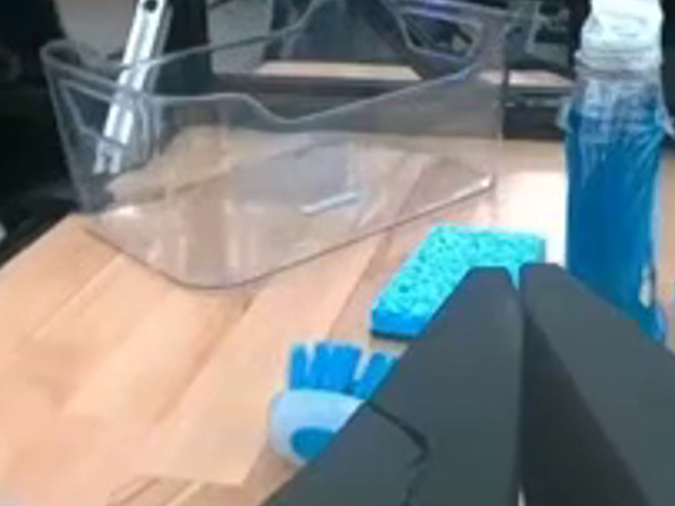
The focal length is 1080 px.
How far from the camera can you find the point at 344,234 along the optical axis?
60.8 centimetres

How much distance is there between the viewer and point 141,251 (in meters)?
0.603

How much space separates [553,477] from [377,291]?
470 mm

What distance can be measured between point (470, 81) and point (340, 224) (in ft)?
0.399

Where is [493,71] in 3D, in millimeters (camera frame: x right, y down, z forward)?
(97, -112, 654)

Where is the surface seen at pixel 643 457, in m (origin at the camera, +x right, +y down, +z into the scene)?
(0.019, 0.013, 0.068)

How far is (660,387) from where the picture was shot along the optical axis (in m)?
0.076

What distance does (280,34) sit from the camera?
2.534 ft

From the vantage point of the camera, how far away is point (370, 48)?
758 millimetres

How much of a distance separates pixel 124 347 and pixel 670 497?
0.470 meters

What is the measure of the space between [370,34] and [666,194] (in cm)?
23.7

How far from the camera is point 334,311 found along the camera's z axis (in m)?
0.536

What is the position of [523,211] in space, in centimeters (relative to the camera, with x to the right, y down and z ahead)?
(11.2, -2.5, 63.8)

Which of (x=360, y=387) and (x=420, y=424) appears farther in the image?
(x=360, y=387)

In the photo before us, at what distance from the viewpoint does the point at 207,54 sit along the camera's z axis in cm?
78.6

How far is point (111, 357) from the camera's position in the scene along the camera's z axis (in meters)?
0.508

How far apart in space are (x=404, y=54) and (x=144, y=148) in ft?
0.835

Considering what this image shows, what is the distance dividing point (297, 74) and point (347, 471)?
73.3cm

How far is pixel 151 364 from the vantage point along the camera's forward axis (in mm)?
500
